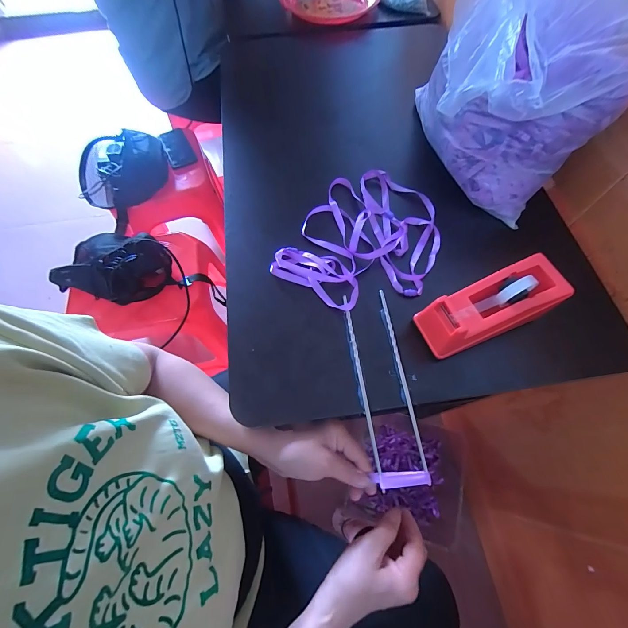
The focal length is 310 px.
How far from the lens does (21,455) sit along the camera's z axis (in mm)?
173

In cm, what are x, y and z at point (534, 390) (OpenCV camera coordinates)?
(43.4, 15.1, 60.6)

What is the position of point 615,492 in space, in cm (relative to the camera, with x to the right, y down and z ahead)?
(45.3, 26.8, 46.2)

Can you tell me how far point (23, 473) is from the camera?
17.0cm

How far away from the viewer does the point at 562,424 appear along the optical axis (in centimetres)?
55.1

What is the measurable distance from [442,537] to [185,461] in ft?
2.993

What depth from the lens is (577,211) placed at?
0.462m

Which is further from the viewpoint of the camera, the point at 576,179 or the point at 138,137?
the point at 138,137

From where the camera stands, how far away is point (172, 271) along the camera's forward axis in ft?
2.536

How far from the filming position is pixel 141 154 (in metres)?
0.869

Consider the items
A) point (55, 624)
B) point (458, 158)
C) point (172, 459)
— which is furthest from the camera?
point (458, 158)

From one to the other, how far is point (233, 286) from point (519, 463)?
0.740 metres

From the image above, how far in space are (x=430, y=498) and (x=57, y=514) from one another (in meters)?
1.001

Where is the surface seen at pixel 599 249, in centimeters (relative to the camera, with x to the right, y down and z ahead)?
(41.1, -9.3, 44.3)

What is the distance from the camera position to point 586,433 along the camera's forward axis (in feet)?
1.664

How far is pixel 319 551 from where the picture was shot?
0.504 m

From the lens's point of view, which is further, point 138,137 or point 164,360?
point 138,137

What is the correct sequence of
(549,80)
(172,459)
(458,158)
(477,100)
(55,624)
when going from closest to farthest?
(55,624) < (172,459) < (549,80) < (477,100) < (458,158)

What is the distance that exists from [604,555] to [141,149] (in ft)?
4.405

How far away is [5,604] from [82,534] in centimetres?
4.0

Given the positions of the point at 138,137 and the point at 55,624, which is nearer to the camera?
the point at 55,624

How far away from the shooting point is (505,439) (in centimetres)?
73.0

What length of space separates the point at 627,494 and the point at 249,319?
59.4 centimetres
